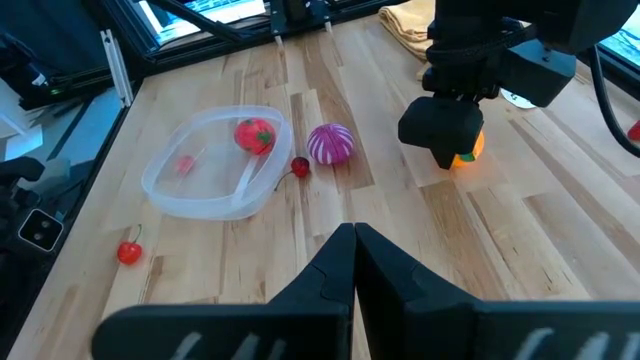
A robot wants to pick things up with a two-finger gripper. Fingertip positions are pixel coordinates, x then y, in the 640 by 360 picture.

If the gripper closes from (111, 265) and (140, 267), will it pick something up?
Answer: No

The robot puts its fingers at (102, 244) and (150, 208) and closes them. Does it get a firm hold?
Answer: No

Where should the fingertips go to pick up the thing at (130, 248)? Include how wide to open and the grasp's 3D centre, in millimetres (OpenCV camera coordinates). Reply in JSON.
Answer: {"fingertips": [[115, 270], [147, 239]], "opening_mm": 45, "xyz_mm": [-222, 84, 370]}

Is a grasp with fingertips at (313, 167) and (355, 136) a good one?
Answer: Yes

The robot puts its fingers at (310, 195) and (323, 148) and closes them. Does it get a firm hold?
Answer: No

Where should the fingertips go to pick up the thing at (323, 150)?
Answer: [[306, 158], [354, 137]]

